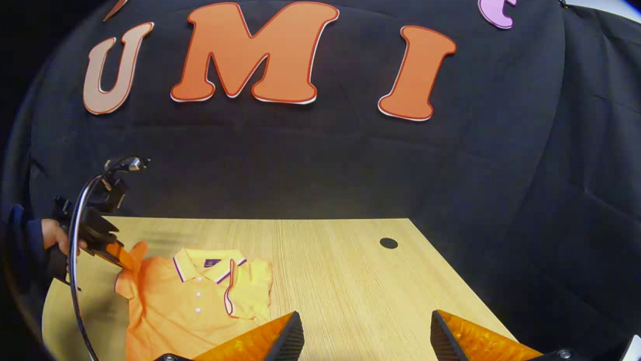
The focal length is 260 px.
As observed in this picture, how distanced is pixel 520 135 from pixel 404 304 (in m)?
0.703

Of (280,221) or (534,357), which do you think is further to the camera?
(280,221)

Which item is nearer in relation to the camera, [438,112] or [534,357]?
[534,357]

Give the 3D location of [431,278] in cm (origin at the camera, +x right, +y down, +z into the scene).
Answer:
(24.5, 24.6, 47.5)

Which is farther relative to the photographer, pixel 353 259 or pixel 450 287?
pixel 353 259

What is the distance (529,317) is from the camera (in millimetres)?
476

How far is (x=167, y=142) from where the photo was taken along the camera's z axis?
557 mm

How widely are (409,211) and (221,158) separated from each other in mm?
595

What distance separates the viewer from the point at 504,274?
0.632 meters

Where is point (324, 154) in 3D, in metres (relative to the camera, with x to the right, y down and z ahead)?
(0.009, -0.074, 0.633)

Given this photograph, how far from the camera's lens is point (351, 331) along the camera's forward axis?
33.8 centimetres

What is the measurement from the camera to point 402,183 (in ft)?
2.304

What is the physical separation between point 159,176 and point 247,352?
676 mm

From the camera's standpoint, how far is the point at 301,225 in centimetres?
69.4

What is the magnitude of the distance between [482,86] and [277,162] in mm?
621

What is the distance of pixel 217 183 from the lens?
2.094 feet

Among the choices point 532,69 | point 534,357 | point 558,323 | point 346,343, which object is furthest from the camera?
point 532,69

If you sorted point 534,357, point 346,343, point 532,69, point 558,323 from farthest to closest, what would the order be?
point 532,69
point 558,323
point 346,343
point 534,357

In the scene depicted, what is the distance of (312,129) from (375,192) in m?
0.282

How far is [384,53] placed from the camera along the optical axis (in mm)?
506

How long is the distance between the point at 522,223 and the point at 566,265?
0.233 metres

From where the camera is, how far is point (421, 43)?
49.2 centimetres

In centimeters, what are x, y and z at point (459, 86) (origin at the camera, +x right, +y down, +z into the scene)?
(35.8, -30.6, 55.7)
